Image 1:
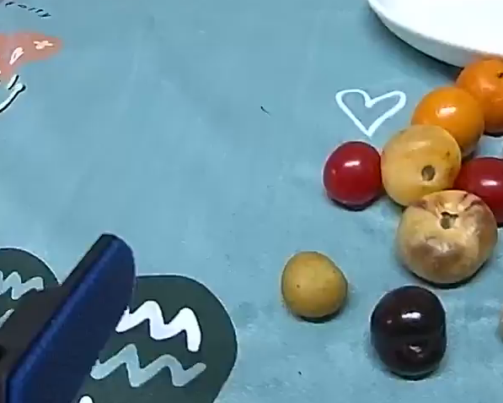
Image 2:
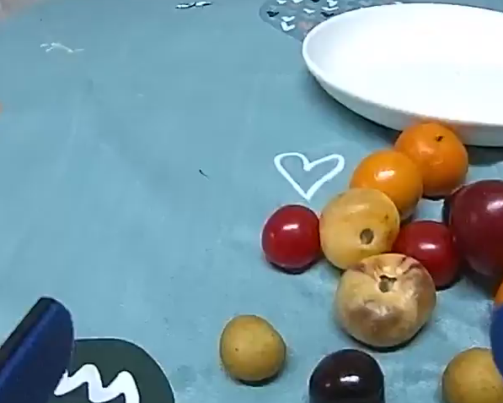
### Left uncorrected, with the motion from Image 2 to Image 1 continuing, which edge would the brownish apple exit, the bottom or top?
Top

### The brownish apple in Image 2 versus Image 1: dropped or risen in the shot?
Dropped

